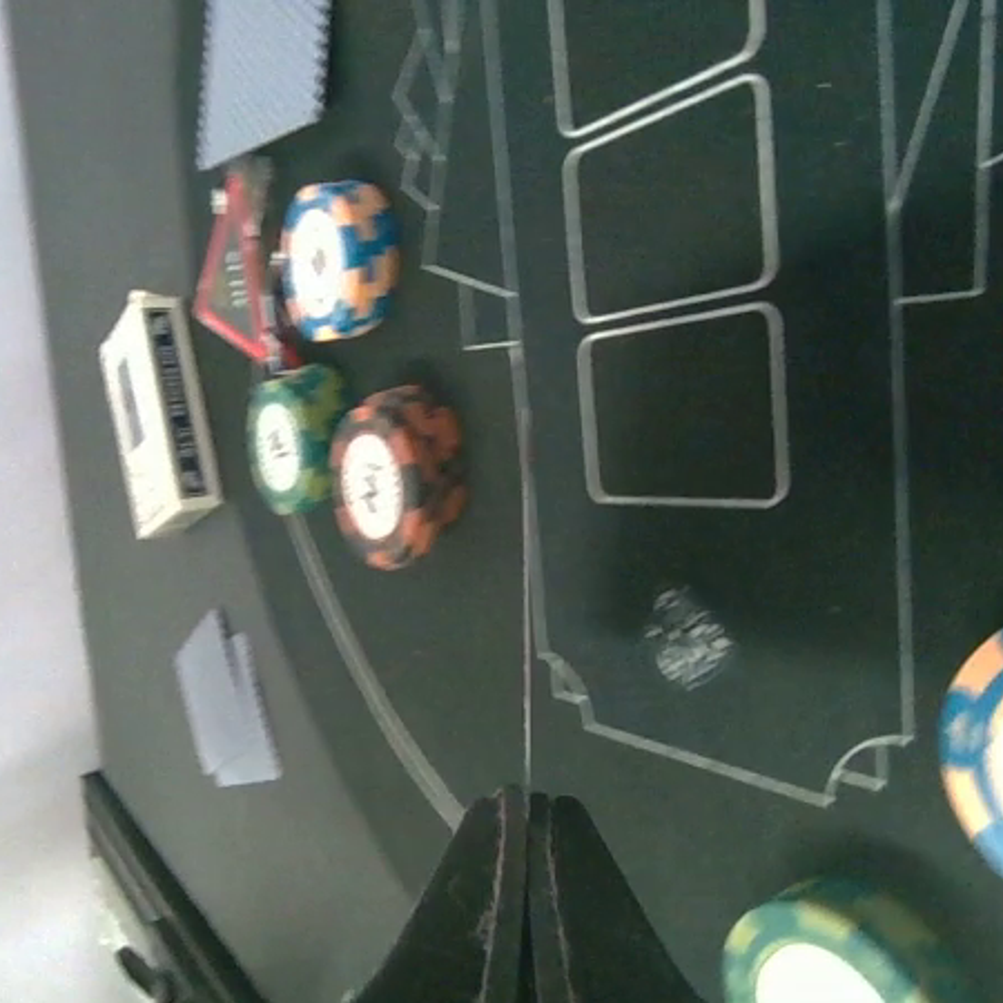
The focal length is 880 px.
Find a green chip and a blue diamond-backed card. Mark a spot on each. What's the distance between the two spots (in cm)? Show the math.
Green chip: at (295, 411), depth ≈ 24.5 cm
Blue diamond-backed card: at (266, 45), depth ≈ 25.7 cm
Offset in the image plane ≈ 11.1 cm
Depth offset = 25.7 - 24.5 = 1.2 cm
Total distance = √(offset in the image plane² + depth offset²) = √(11.1² + 1.2²) = 11.2 cm
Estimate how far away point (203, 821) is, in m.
0.452
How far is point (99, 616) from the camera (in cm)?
57.4
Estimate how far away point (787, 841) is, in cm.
15.2
